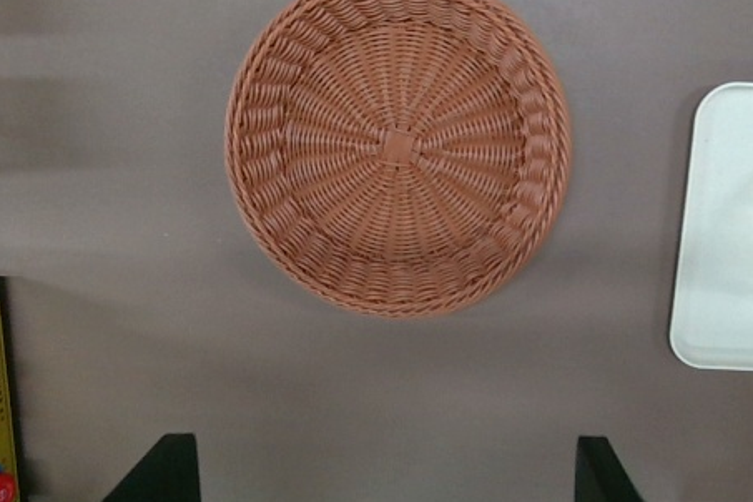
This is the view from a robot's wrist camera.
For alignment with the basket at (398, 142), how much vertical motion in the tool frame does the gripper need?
Up: 2.7 inches.
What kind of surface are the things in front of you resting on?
They are resting on a plain, smooth greyish-brown surface.
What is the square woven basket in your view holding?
The basket is round, and it's empty.
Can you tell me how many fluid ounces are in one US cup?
8 US fluid ounces
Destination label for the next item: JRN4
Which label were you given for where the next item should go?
The next item should go to the place labelled JRN4.
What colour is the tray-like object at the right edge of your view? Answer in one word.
White
